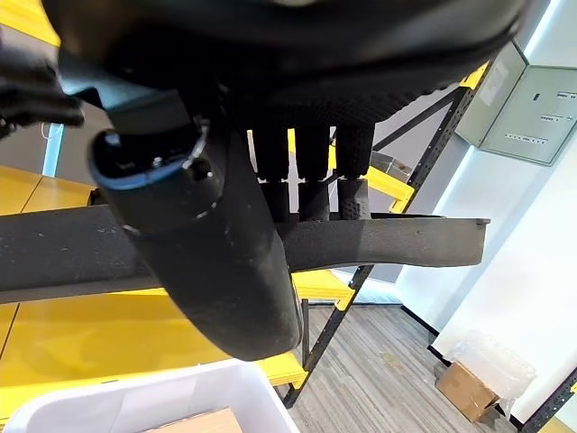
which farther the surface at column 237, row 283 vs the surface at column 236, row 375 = the surface at column 236, row 375
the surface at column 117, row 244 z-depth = 10.3cm
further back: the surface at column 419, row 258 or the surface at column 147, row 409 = the surface at column 147, row 409
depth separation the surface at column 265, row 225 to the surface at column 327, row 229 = 3.7cm
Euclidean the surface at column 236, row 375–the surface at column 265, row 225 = 60.8cm
